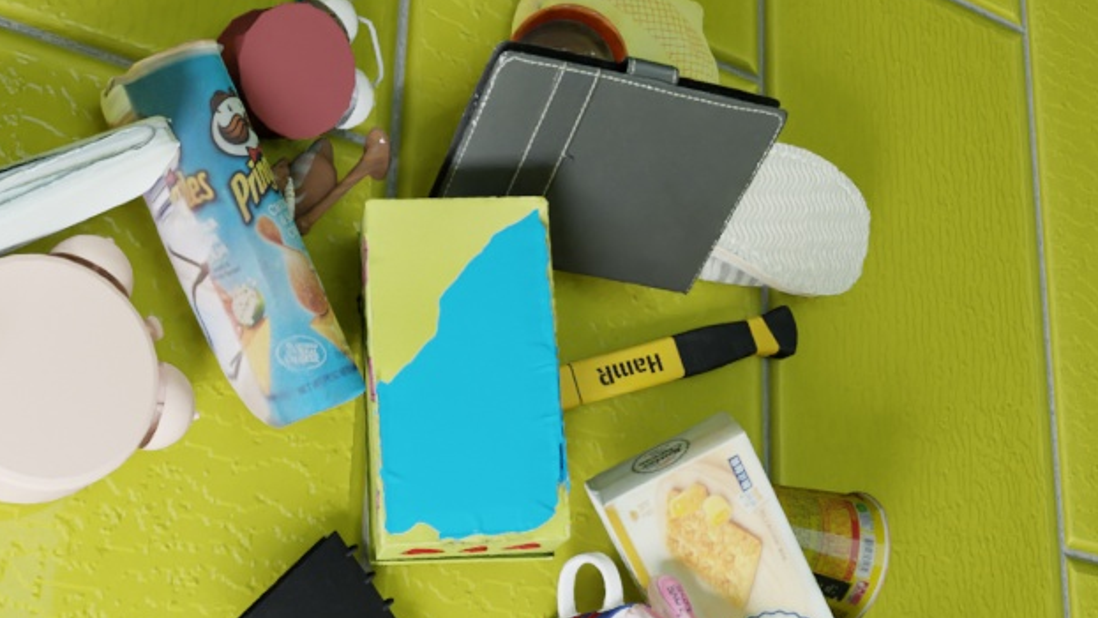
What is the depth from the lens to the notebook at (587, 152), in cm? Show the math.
Edges: (458, 122), (737, 206)
Real span parallel to the image plane ≈ 19.1 cm
Apparent span = √((737 − 458)² + (206 − 122)²) = 291 px
Focal length ≈ 1620 px
Depth = focal length × real span ÷ apparent span = 1620 × 19.1 ÷ 291 = 106.3 cm
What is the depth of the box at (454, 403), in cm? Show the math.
Edges: (458, 200), (472, 558)
Real span parallel to the image plane ≈ 22.2 cm
Apparent span = √((472 − 458)² + (558 − 200)²) = 358 px
Depth = focal length × real span ÷ apparent span = 1620 × 22.2 ÷ 358 = 100.5 cm
